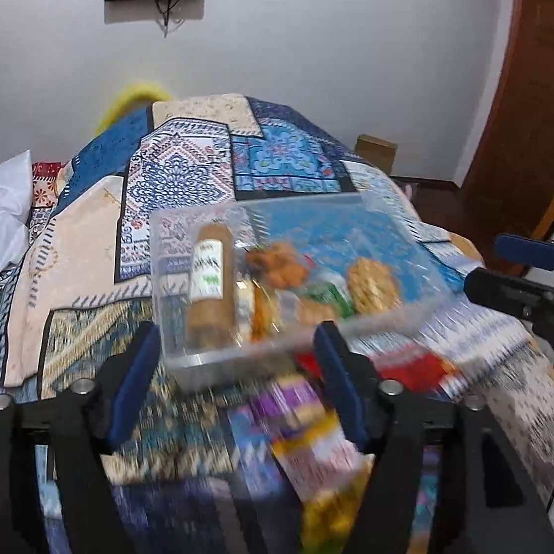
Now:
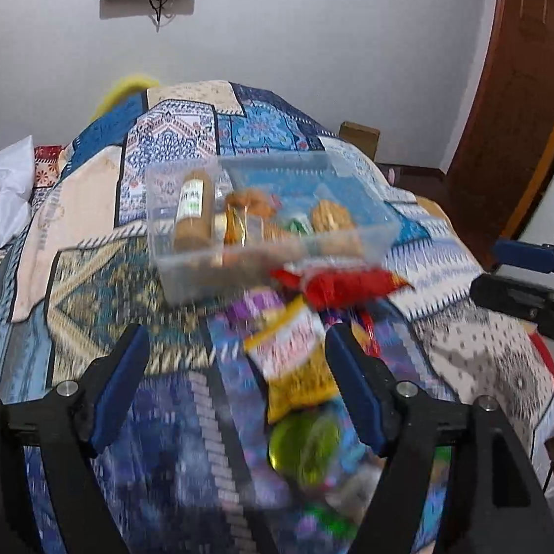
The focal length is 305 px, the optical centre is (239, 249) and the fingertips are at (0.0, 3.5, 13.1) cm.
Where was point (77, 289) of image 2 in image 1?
[74, 365]
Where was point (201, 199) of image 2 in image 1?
[221, 272]
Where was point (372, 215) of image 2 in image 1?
[411, 267]
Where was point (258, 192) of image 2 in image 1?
[286, 248]
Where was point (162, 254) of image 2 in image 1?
[173, 334]
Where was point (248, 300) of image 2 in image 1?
[277, 391]
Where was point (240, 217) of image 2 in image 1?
[269, 293]
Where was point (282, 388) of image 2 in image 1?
[319, 511]
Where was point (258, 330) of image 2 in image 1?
[289, 432]
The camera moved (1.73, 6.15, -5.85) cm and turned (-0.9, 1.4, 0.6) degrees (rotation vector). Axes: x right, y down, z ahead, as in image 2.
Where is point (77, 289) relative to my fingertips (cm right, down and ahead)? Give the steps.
In image 1: (74, 365)
Lens distortion: too large to triangulate
Estimated depth ≈ 29.3 cm
Right of the camera ≈ -17.4 cm
Down from the camera ≈ 4.4 cm
From the fingertips = (right, down, depth) - fingertips = (-17.4, 4.4, 29.3) - (0.0, 3.5, 13.1) = (-17.4, 0.9, 16.2) cm
Would the fingertips close on that exact spot? no
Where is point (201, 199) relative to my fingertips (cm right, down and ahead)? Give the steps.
In image 1: (221, 272)
Lens distortion: small
Corrected for the turn = (221, 272) rotated by (0.9, -1.4, -0.6) degrees = (214, 267)
Parallax in y = 267 - 199 = 68 px
Pixels from centre = 267 - 249 = 18 px
Depth = (focal length · move down - pixels from centre · move ahead) / parallax = (305 · 6.15 - 18 · (-5.85)) / 68 = (1875.75 - (-105.3)) / 68 = 1981.05 / 68 = 29.1 cm
Right of the camera = (x - centre x) · depth / focal length = (201 - 239) · 29.1 / 305 = -3.6 cm
Down from the camera = (y - centre y) · depth / focal length = (199 - 249) · 29.1 / 305 = -4.8 cm
From the fingertips = (right, down, depth) - fingertips = (-3.6, -4.8, 29.1) - (0.0, 3.5, 13.1) = (-3.6, -8.3, 16.0) cm
Would the fingertips close on that exact spot? no
